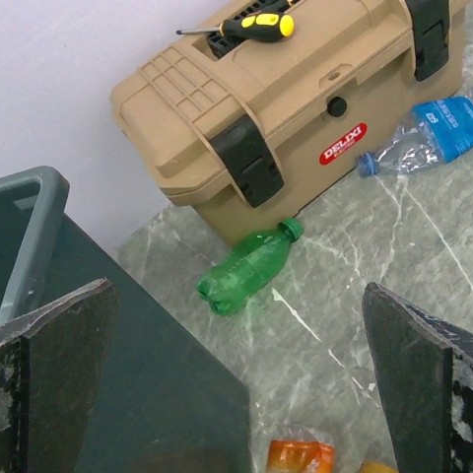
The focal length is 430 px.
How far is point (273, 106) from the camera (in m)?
0.456
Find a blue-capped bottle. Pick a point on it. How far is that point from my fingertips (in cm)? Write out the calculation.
Where the fingertips would meet: pixel (238, 289), depth ≈ 14.9 cm
Blue-capped bottle: pixel (443, 127), depth ≈ 55.0 cm
Ahead = object depth − fingertip depth = 55.0 − 14.9 = 40.1 cm
Right of the fingertips ≈ 25.0 cm
Down from the fingertips ≈ -16.3 cm
Total distance = √(ahead² + right² + down²) = √(40.1² + 25.0² + (-16.3)²) = 50.0 cm
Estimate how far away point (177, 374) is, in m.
0.338
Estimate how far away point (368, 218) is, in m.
0.558
